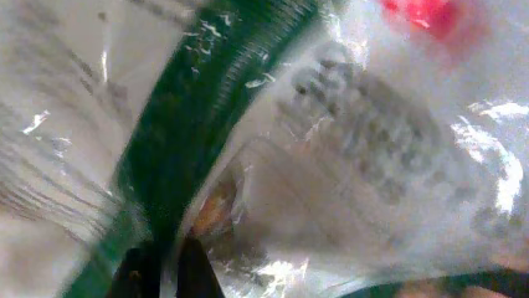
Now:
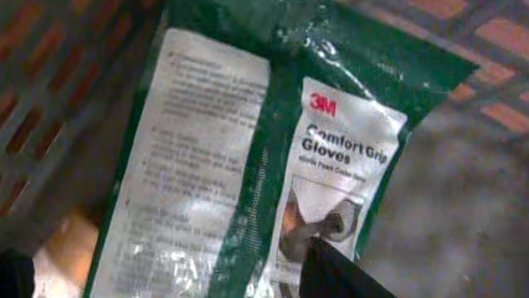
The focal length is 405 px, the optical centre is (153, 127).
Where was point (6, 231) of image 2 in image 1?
out of view
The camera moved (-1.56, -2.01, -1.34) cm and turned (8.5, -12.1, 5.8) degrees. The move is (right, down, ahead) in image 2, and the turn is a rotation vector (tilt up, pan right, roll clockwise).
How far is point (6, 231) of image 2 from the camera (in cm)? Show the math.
Match in image 1: out of view, so can't triangulate
Depth ~ 22.6 cm
